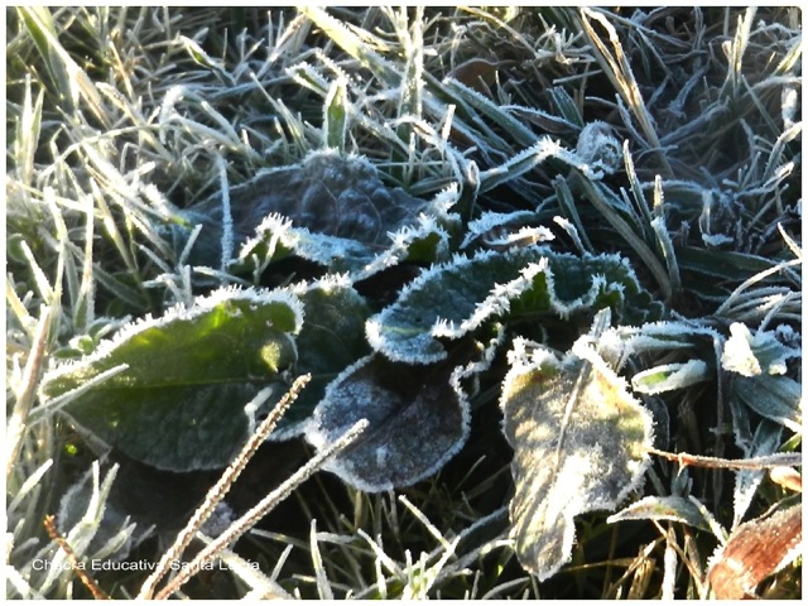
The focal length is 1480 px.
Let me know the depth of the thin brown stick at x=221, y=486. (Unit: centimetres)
35.1 cm
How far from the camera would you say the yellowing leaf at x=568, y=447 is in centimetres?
38.3 cm
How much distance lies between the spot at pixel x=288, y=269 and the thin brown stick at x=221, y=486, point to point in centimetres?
10.7 cm
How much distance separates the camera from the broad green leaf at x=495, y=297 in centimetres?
39.9 cm
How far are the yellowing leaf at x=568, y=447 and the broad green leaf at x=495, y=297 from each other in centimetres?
4.6 cm
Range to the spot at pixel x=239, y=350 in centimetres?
40.8 cm
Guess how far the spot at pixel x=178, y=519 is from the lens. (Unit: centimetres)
40.0 cm
